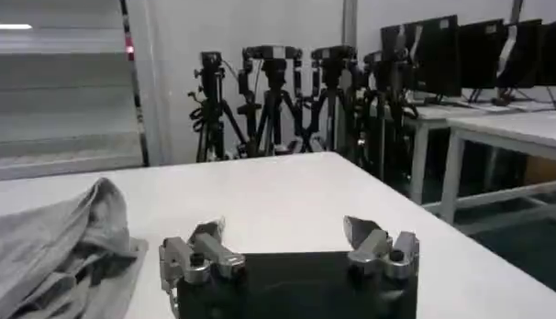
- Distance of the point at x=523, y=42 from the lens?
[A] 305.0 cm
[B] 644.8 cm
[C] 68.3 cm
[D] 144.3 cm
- D
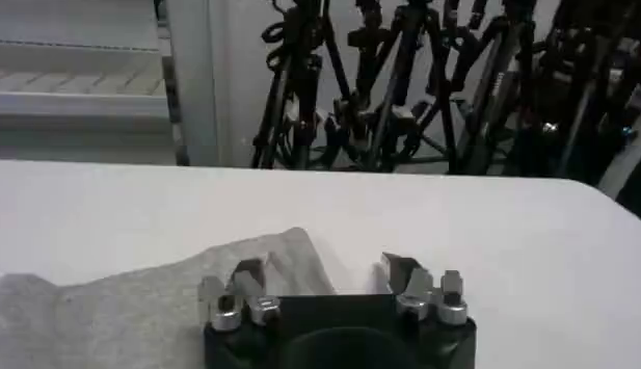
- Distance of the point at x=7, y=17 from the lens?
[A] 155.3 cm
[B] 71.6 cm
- B
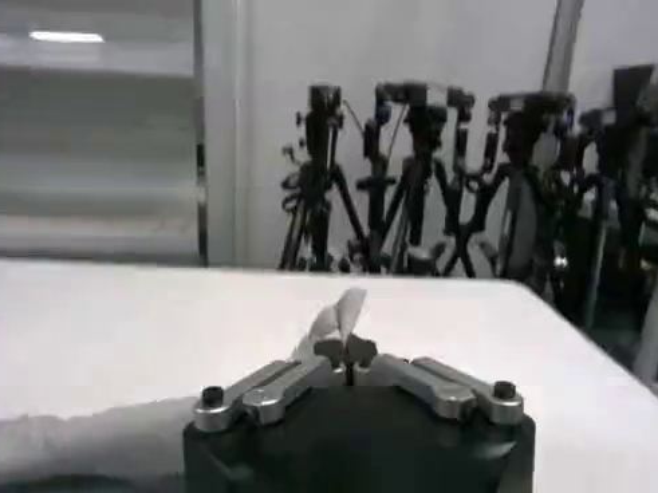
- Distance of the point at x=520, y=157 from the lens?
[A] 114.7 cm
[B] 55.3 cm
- A
